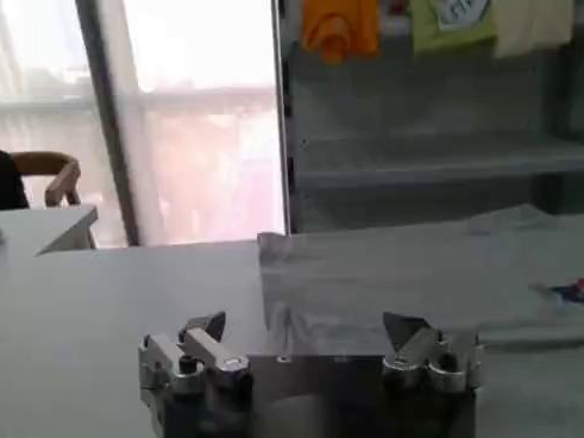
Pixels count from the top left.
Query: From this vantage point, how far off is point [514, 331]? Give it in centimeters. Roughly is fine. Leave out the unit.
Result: 32
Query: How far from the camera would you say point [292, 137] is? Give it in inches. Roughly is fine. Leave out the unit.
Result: 54
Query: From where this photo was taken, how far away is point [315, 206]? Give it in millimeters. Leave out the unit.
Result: 1443
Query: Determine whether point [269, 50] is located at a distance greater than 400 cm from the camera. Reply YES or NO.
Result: NO
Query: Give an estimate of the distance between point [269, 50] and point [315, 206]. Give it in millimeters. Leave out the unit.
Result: 598
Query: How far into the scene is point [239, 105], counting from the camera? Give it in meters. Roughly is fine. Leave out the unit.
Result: 1.53
